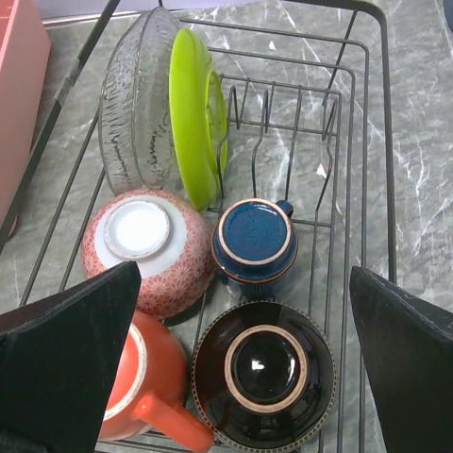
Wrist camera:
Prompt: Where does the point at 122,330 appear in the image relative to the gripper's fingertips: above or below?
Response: below

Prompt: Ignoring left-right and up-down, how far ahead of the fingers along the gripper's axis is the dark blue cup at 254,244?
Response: approximately 7.0cm

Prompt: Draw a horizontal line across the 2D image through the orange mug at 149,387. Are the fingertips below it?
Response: no

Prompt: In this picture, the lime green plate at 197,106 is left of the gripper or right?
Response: left

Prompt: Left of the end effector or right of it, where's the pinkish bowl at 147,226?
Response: left

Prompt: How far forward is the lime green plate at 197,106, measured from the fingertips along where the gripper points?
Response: approximately 15.6cm

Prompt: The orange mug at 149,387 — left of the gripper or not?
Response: yes

